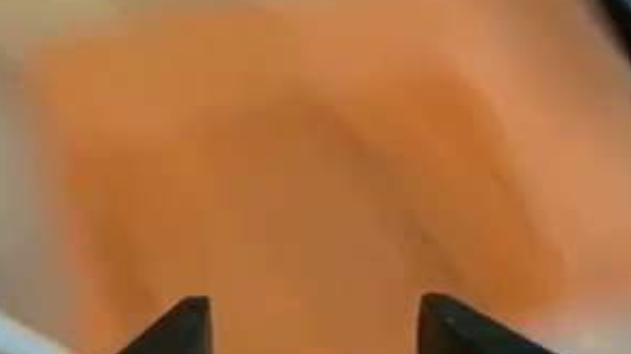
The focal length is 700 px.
How far back from the lens is point (249, 307)? Give it in centimetres. Leave out the unit.
=> 25.3
Work out how far point (236, 141) is from point (182, 162). Give it in centimetres. Leave out the unit.
=> 2.3
Which of point (182, 162) and point (599, 91) is at the greater distance from the camera?
=> point (599, 91)
Measure point (482, 279) to point (318, 119), straight line. Give it in centimetres. Leave out the unit.
=> 9.0
Compute the depth of point (236, 141) in camera coordinates. Give it in centimetres. Leave out the unit.
=> 27.8
For this image, determine the depth of point (482, 279). Give it in centimetres. Leave out the unit.
=> 27.2
What depth does the camera see point (48, 158) at? Give it in centimetres. Leave out the unit.
=> 26.2
depth of point (318, 119)
Give it in centimetres. Leave out the unit.
=> 28.7
